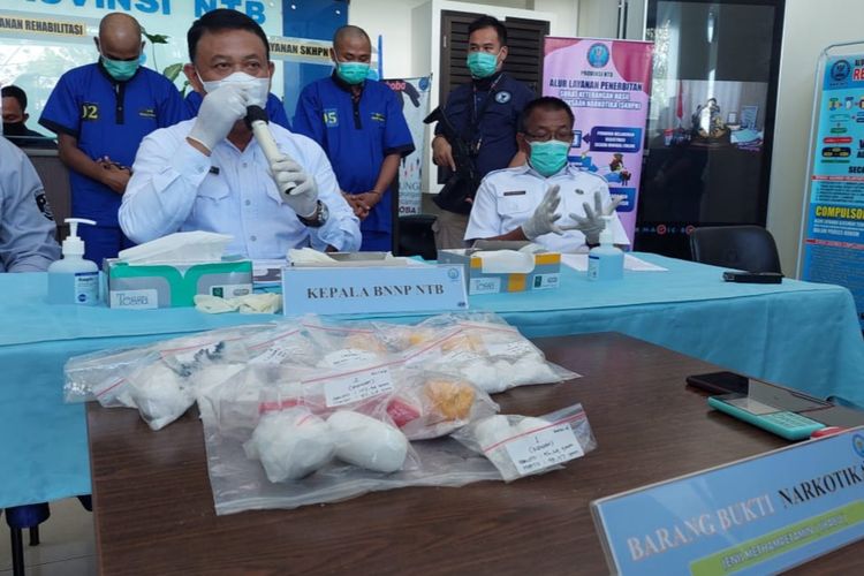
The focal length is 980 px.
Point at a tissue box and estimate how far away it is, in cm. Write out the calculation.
Pixel: (174, 282)
Edge pixels: (103, 290), (251, 278)
Size in the image = sqrt((251 - 103)^2 + (290 - 278)^2) = 148 px
Real size ≈ 23.1 cm
Distance = focal length * real size / size in the image = 980 * 23.1 / 148 = 153.0 cm
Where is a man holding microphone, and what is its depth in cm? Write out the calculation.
Pixel: (235, 161)
Edge pixels: (189, 30), (279, 256)
Size in the image = sqrt((279 - 189)^2 + (256 - 30)^2) = 243 px
Real size ≈ 48.0 cm
Distance = focal length * real size / size in the image = 980 * 48.0 / 243 = 193.6 cm
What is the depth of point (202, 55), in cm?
189.9
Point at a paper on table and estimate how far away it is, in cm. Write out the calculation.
Pixel: (628, 263)
Edge pixels: (561, 259), (667, 268)
Size in the image = sqrt((667 - 561)^2 + (268 - 259)^2) = 106 px
Real size ≈ 22.4 cm
Distance = focal length * real size / size in the image = 980 * 22.4 / 106 = 207.1 cm
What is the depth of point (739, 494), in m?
0.90
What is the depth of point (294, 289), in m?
1.47
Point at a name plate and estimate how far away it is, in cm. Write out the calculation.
Pixel: (372, 289)
Edge pixels: (282, 292), (464, 287)
Size in the image = sqrt((464 - 282)^2 + (292 - 287)^2) = 182 px
Real size ≈ 27.8 cm
Distance = focal length * real size / size in the image = 980 * 27.8 / 182 = 149.7 cm
